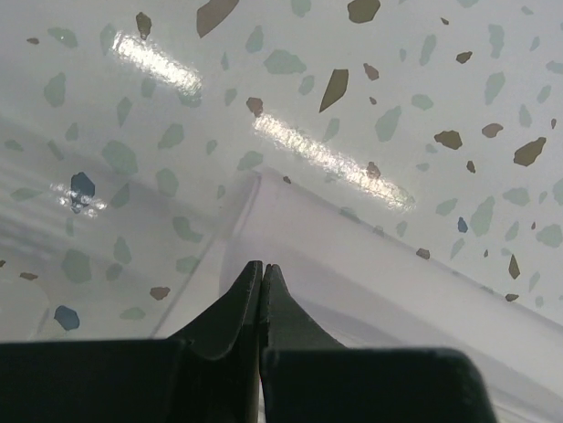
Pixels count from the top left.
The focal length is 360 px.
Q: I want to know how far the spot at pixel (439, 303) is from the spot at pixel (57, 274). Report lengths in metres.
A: Somewhere around 0.235 m.
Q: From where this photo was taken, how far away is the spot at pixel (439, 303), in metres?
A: The camera is 0.237 m from the spot at pixel (439, 303).
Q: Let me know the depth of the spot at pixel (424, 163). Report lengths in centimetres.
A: Depth: 21.6 cm.
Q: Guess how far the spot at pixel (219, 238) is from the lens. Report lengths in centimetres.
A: The camera is 20.5 cm from the spot at pixel (219, 238).
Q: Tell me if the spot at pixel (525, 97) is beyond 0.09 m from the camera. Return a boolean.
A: True
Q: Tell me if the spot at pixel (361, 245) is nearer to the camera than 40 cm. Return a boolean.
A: True
